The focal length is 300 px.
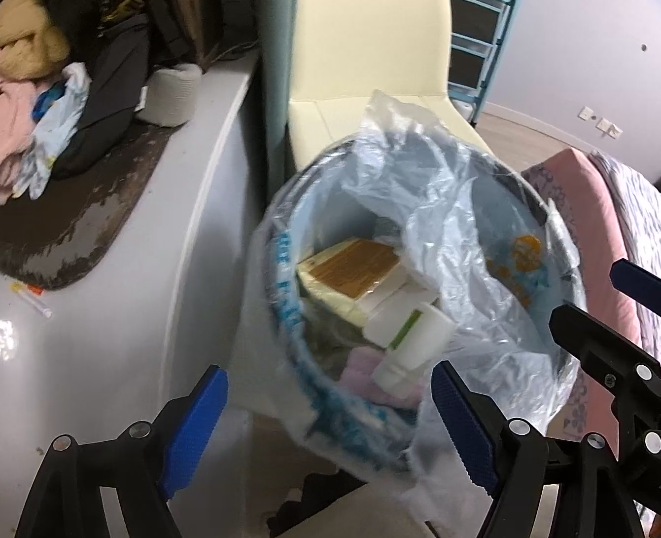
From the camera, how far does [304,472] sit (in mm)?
713

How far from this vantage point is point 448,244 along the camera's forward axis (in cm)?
22.8

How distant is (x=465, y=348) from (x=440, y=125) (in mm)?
172

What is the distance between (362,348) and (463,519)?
144mm

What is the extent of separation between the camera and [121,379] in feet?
0.78

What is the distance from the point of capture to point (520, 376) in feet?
0.52

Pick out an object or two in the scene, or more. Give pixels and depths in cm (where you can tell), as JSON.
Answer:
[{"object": "round trash bin", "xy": [282, 283], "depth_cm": 17.5}, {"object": "dark mat", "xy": [70, 229], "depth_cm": 25.8}, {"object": "brown label", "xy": [351, 263], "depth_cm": 27.2}, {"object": "clear plastic bag", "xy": [430, 214]}, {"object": "white ledge", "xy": [85, 337], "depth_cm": 24.8}]

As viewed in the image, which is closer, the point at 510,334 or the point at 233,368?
the point at 510,334

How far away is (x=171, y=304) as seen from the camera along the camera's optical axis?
272 mm

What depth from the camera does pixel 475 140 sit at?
60.0cm

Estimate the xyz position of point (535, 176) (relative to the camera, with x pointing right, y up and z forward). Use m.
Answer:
(0.669, 0.315, 0.798)

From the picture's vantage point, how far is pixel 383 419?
0.534ft

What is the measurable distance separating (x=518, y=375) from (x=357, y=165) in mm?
189

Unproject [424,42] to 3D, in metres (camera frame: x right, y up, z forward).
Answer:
(0.215, 0.525, 0.531)

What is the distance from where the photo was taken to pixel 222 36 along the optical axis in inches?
15.87

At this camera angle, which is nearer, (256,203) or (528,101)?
(256,203)

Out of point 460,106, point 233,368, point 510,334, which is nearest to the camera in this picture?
point 510,334

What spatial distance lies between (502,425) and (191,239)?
1.056 feet
